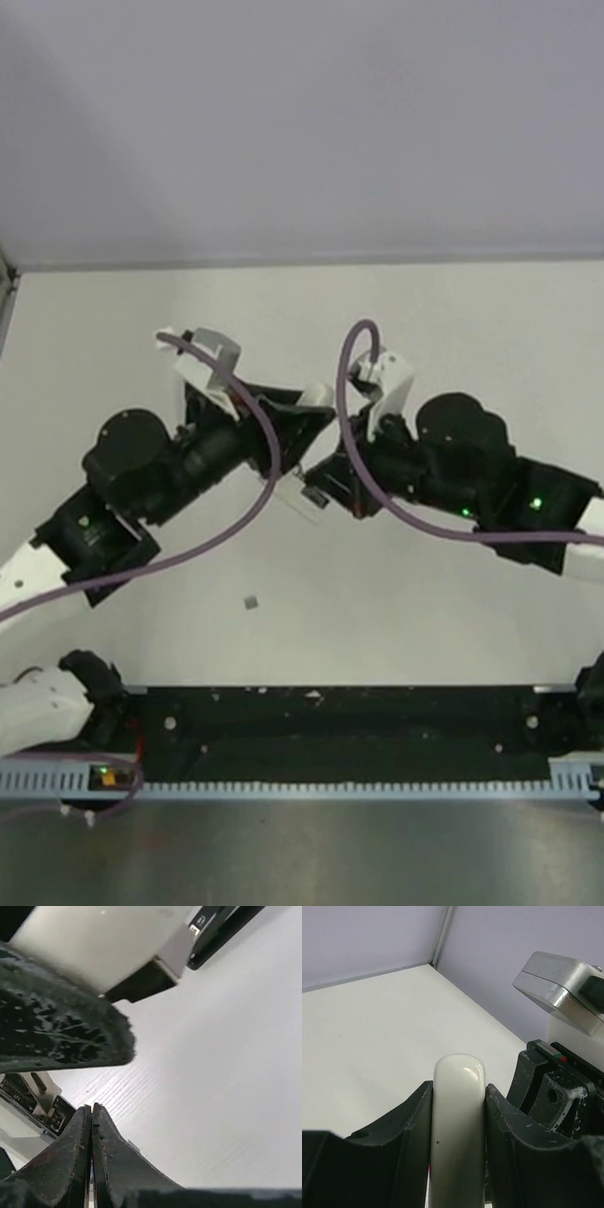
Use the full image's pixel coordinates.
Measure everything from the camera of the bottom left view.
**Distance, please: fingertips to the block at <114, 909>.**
0.109 metres

